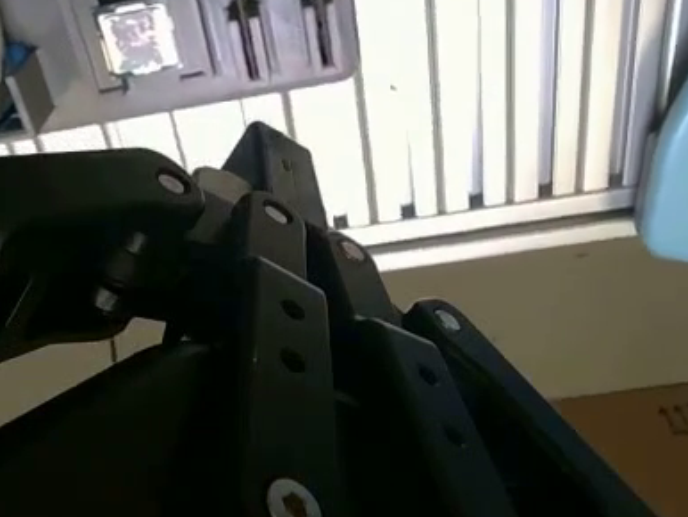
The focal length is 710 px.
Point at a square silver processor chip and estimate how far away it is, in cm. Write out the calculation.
Position in the image: (138, 36)
Endpoints: (130, 0), (145, 74)
Apparent span = sqrt((145 - 130)**2 + (74 - 0)**2) = 76 px
True span ~ 3.6 cm
Depth = focal length * true span / apparent span = 710 * 3.6 / 76 = 33.6 cm
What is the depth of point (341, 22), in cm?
34.8
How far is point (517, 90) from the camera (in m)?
0.37
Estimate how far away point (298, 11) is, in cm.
34.4
